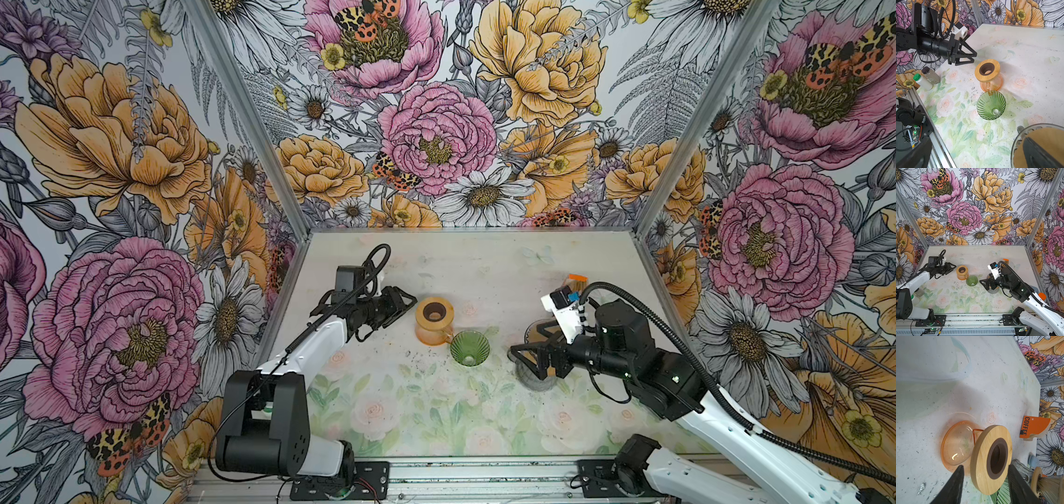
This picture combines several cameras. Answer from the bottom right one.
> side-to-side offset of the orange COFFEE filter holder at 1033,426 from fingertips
Best guess: 22.7 cm right.
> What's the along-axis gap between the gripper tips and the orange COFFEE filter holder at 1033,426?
Around 31.3 cm to go.
